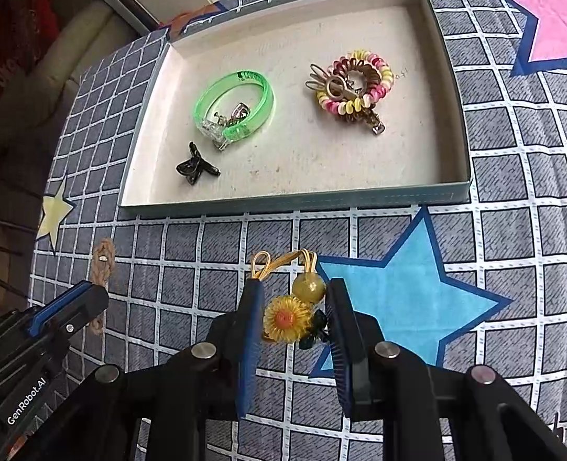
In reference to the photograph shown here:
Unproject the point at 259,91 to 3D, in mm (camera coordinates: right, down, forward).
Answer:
(-23, -127, 277)

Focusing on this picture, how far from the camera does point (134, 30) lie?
3.763 feet

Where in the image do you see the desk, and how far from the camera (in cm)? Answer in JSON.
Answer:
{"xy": [563, 270], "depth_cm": 15.1}

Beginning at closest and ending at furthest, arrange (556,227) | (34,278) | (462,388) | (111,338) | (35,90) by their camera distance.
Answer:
(462,388) < (556,227) < (111,338) < (34,278) < (35,90)

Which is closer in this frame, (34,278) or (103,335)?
(103,335)

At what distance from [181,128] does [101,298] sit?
0.642ft

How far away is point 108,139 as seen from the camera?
375 mm

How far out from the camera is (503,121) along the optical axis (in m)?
0.19

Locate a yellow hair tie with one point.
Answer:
(285, 317)

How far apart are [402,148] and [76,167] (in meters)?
0.43

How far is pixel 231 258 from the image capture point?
252 millimetres

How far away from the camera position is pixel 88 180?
371 mm

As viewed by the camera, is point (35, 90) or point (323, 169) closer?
point (323, 169)

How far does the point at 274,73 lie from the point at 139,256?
219 mm

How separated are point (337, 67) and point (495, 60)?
5.45 inches

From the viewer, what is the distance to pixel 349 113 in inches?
8.58

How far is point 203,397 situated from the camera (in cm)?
7.0

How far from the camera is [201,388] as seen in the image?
71 millimetres

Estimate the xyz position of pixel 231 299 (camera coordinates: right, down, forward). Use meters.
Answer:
(-0.040, 0.054, 0.245)
